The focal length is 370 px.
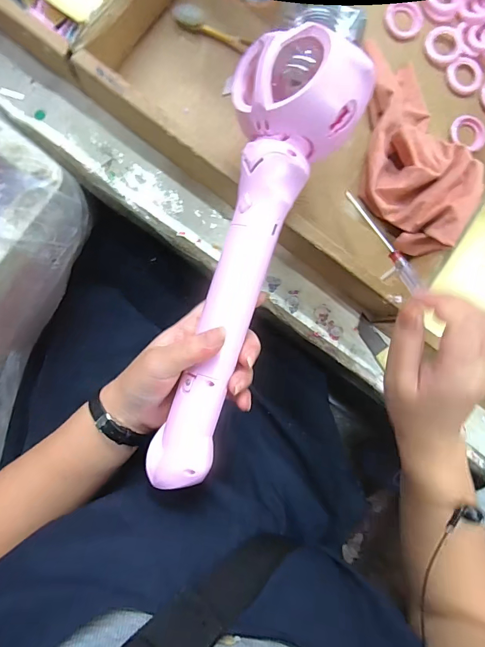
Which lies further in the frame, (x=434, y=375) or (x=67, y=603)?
(x=434, y=375)

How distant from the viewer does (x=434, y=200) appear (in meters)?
0.344

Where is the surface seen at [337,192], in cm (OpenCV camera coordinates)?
(9.4, -13.0, 37.3)

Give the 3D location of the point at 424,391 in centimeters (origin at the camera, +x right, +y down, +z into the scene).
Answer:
(12.3, 4.6, 25.4)

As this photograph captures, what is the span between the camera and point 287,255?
369 mm

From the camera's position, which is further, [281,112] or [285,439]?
[285,439]

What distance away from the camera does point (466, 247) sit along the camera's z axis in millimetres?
393

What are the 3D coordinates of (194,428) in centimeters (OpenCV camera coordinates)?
(-3.5, 7.7, 27.3)

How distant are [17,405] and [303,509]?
34.7 centimetres

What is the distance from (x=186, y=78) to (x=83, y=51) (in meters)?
0.097

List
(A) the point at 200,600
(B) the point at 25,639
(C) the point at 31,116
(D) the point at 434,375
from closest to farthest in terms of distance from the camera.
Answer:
(B) the point at 25,639 < (A) the point at 200,600 < (D) the point at 434,375 < (C) the point at 31,116

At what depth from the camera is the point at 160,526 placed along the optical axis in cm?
25.7

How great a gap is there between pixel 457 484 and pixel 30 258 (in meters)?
0.400

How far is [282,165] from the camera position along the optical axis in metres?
0.262

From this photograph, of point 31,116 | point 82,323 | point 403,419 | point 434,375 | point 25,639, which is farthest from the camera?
point 82,323

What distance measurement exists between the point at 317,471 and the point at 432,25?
49.5 cm

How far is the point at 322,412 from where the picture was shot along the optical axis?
51.0 cm

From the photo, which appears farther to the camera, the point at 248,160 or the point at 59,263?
the point at 59,263

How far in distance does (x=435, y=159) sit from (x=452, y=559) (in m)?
0.351

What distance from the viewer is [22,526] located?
280mm

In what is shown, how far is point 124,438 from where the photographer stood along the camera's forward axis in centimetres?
29.6

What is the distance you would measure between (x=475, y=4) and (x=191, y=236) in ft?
1.235

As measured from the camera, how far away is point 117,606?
0.198m
